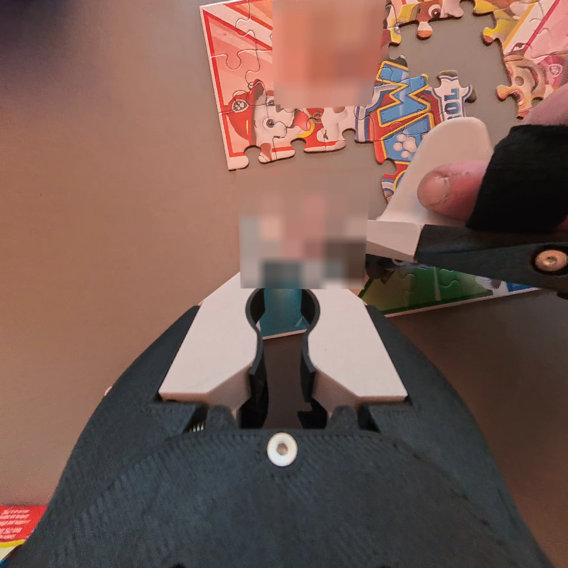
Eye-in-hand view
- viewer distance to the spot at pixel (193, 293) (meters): 0.154
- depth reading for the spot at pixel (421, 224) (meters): 0.093
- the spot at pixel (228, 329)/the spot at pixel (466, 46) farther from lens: spot at pixel (466, 46)
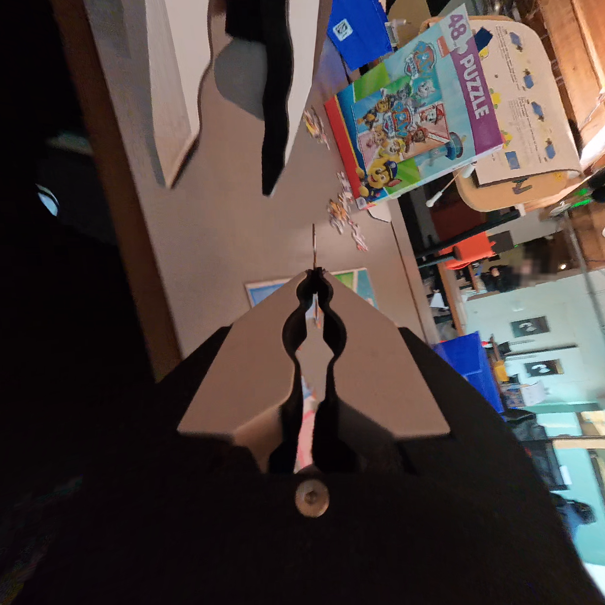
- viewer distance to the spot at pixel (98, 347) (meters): 0.190
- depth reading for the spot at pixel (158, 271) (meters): 0.157
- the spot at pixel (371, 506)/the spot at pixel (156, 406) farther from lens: spot at pixel (156, 406)
